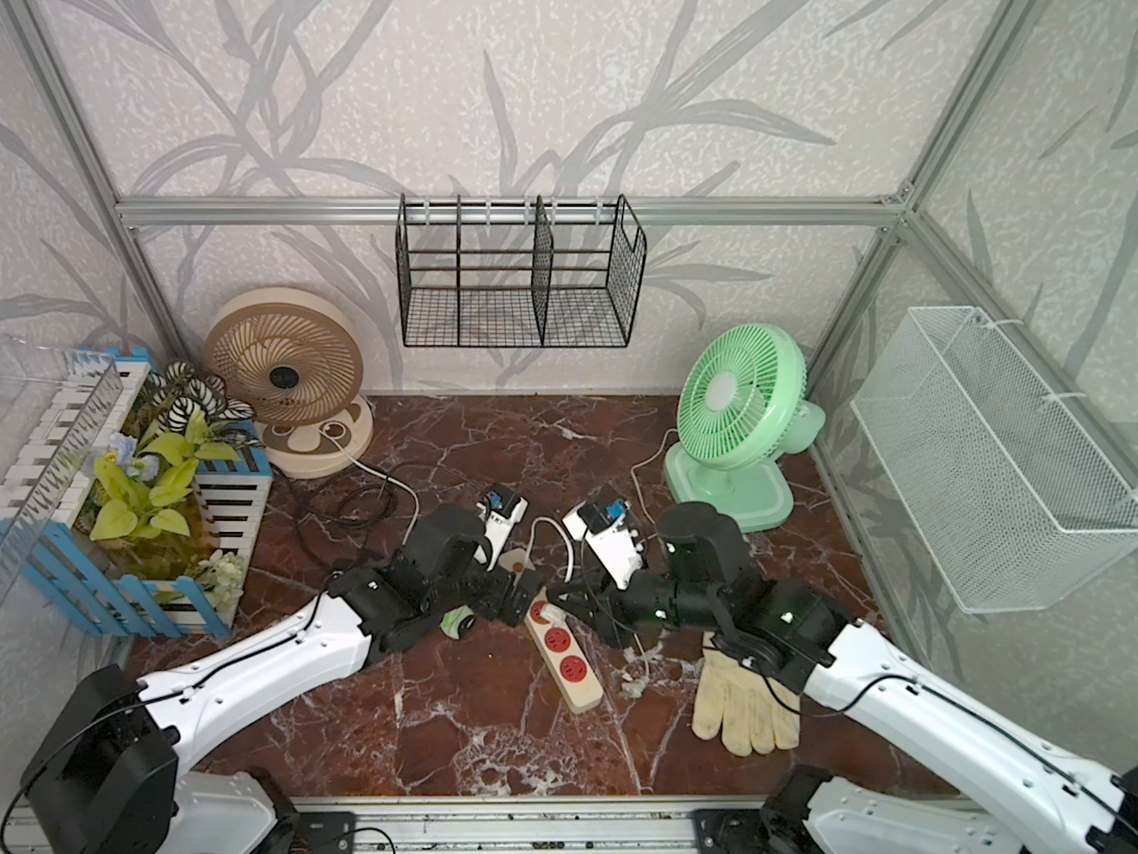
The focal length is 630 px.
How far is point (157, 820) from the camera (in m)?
0.43
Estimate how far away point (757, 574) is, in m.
0.57
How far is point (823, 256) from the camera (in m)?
1.05
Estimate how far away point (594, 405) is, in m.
1.23
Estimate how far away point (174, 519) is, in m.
0.76
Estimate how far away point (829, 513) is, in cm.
106.3
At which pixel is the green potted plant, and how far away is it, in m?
(140, 484), 0.817 m
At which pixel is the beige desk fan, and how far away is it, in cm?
(289, 358), 93.6 cm
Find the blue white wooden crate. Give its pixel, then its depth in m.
(120, 516), 0.746 m
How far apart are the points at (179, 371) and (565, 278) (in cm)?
62.7
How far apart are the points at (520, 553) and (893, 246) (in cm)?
75.7
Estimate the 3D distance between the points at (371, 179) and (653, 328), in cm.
56.0
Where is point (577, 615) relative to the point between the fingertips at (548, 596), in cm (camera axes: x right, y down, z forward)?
2.7, 1.4, -3.0
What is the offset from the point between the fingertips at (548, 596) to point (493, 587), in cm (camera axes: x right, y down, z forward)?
-6.2, -1.0, -0.2
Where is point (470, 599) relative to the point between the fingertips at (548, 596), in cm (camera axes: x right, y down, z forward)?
-8.8, 0.0, -1.8
